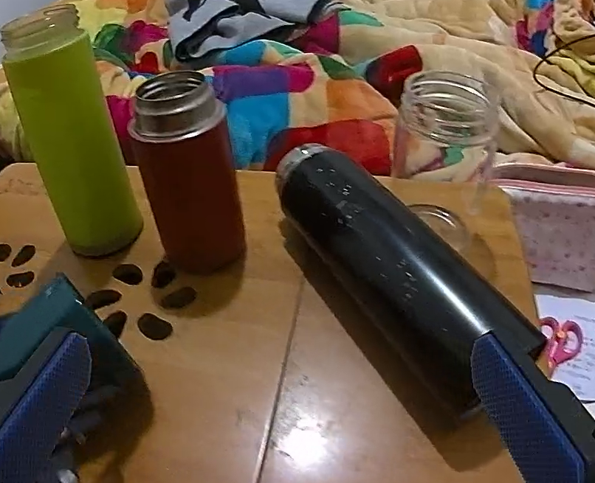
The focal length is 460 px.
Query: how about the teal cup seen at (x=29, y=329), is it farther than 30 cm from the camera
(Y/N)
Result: N
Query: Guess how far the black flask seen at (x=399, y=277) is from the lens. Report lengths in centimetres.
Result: 23
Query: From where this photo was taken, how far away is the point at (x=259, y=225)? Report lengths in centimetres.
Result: 34
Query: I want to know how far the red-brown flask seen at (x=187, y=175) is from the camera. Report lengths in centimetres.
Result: 25
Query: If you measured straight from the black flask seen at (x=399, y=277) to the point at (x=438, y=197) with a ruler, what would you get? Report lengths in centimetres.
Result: 8
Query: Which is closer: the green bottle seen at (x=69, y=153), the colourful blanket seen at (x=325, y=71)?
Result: green bottle
